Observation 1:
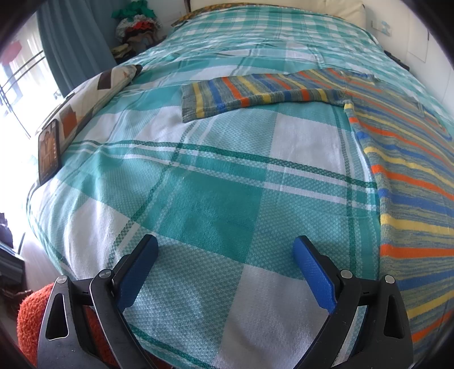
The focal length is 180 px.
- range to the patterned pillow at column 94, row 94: 30.4 centimeters
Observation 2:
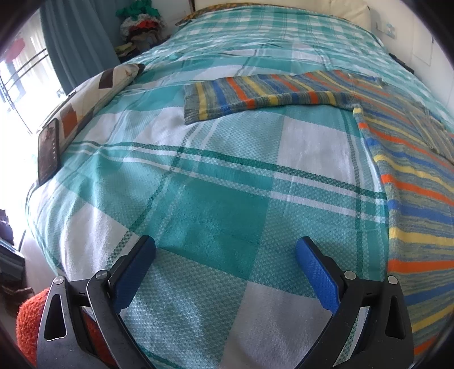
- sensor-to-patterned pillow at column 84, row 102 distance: 28.5 centimeters
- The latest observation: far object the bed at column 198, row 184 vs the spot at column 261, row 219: The bed at column 198, row 184
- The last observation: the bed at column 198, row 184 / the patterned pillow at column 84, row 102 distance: 40.4 centimeters
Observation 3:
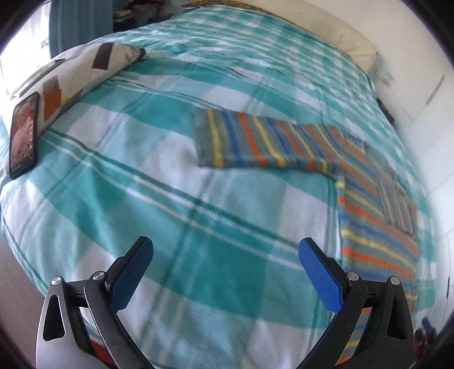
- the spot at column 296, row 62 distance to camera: 68.0 centimeters
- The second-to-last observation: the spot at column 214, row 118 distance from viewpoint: 19.0 centimeters
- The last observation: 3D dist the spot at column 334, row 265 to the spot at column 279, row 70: 61.6 centimeters
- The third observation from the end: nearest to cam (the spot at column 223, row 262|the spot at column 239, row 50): The spot at column 223, row 262
